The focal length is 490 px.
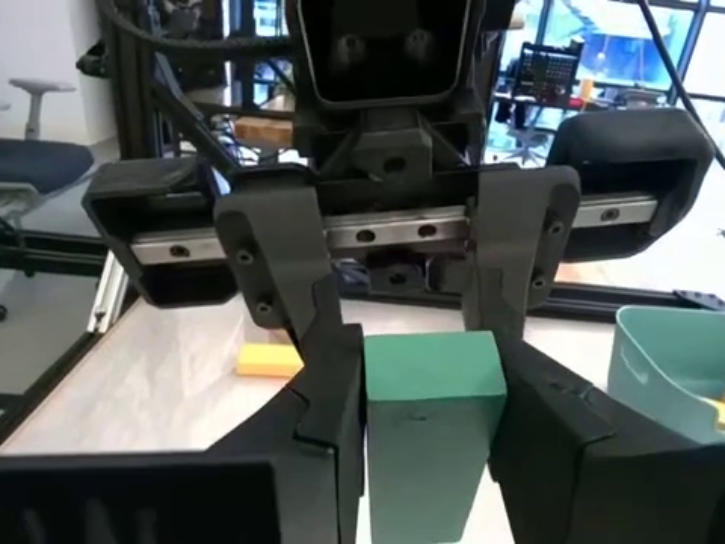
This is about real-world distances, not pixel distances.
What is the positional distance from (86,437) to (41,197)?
1937 millimetres

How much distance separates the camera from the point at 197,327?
51.8cm

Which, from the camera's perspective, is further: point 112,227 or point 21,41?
point 21,41

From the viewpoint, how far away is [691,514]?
0.04 metres

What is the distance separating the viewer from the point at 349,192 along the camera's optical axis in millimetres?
155

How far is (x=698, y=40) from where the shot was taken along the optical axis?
3.93m

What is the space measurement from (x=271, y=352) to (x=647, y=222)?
0.36 m

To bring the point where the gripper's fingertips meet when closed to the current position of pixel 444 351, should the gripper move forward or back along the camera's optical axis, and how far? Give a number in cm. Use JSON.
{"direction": "back", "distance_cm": 2.4}

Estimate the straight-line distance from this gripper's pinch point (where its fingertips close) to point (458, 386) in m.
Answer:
0.03

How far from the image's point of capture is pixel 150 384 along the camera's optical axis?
1.428ft

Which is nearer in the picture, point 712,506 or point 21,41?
point 712,506

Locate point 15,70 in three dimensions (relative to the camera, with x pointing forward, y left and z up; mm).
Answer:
(2683, 1852, 1080)

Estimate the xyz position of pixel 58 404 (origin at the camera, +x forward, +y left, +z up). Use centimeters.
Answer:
(40.6, 24.5, -10.7)

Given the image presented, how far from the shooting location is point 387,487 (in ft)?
0.32

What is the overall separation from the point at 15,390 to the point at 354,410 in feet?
6.20

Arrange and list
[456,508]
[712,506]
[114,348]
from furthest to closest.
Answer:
1. [114,348]
2. [456,508]
3. [712,506]

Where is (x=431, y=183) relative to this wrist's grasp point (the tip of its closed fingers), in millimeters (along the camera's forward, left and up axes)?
(43, -6, 45)

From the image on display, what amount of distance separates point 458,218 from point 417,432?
8.7 centimetres

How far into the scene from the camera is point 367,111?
148 millimetres

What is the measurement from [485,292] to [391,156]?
0.05 metres

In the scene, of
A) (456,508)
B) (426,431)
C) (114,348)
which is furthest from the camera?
(114,348)

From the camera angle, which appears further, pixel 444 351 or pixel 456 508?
pixel 456 508

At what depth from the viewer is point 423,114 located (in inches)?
5.91

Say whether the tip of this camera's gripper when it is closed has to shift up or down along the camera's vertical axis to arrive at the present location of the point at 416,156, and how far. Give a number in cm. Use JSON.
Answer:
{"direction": "up", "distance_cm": 5.1}

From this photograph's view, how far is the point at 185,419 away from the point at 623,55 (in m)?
4.65

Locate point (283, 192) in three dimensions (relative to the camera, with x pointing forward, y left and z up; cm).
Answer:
(13.2, 2.1, 2.1)

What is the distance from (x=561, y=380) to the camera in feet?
0.25
